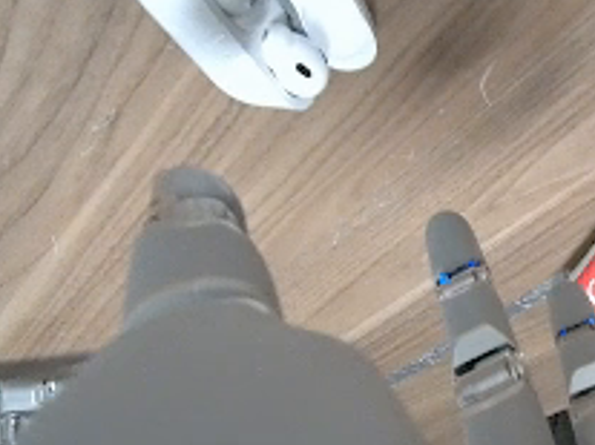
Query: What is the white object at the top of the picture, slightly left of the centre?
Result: An open earbud case
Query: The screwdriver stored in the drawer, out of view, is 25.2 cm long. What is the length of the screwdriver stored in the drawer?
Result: The screwdriver is 25.2 cm long.
Query: ok so the spot at <556, 64> and the earbud at <280, 61>, which one is further away from the camera in this shot
Result: The spot at <556, 64>.
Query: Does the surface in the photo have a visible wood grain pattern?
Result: Yes, it does.
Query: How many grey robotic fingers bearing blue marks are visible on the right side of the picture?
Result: There are two such fingers visible.
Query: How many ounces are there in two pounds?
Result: There are 32 ounces in two pounds.
Query: Pick the nearer of the spot at <561, 15> and the spot at <383, 320>.
Result: The spot at <561, 15>.
